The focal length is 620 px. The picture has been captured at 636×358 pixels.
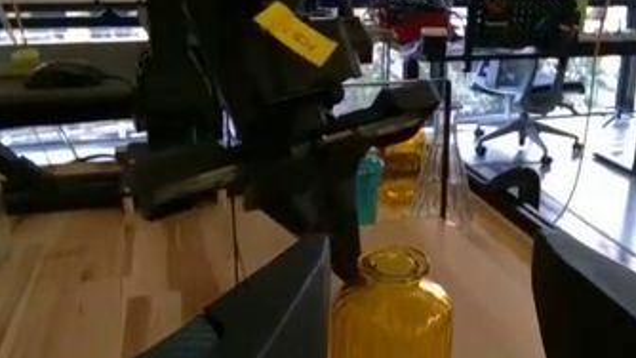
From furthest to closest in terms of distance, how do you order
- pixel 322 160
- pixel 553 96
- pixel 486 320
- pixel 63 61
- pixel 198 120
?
1. pixel 553 96
2. pixel 63 61
3. pixel 198 120
4. pixel 486 320
5. pixel 322 160

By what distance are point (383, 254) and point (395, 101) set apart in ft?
0.32

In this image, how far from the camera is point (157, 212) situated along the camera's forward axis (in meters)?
0.34

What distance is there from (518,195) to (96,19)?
9.638 ft

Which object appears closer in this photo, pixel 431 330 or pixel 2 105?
pixel 431 330

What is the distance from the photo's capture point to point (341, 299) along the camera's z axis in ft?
1.05

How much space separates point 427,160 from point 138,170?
1.298 feet

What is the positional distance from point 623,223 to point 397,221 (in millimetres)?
2559

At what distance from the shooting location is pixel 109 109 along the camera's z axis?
1.09 meters

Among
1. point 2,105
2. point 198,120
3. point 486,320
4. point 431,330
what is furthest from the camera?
point 2,105

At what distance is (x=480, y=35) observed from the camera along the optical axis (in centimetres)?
245.1

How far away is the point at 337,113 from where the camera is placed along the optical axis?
1.231 feet

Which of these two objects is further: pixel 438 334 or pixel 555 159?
pixel 555 159

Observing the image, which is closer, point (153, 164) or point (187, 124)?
point (153, 164)

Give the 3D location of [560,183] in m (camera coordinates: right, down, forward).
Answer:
(1.318, 0.026, 3.244)

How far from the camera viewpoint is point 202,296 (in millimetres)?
558

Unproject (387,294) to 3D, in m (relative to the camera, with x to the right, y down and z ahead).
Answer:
(0.035, 0.057, 0.307)

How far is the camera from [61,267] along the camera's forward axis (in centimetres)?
61.4

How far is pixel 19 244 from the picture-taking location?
66.1 cm

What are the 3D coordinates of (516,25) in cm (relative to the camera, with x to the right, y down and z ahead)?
(82.7, -63.6, 247.3)

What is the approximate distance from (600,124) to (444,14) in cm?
147.1

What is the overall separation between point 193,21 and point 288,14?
0.10 m

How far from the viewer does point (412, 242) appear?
1.807ft
